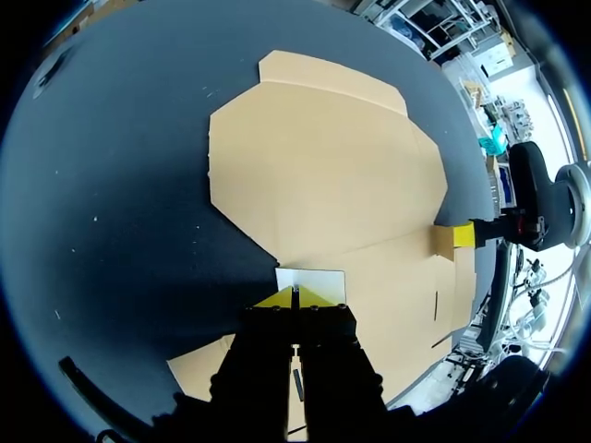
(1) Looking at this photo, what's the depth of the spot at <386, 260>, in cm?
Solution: Roughly 15.2 cm from the viewpoint.
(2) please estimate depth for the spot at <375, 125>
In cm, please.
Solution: Somewhere near 16.6 cm.
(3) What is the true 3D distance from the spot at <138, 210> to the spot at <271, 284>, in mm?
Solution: The distance is about 97 mm.
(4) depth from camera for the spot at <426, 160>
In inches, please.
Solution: Looks like 7.7 in.
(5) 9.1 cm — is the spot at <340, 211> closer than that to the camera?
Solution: nope
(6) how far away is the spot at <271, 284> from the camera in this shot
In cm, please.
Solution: About 11.6 cm.
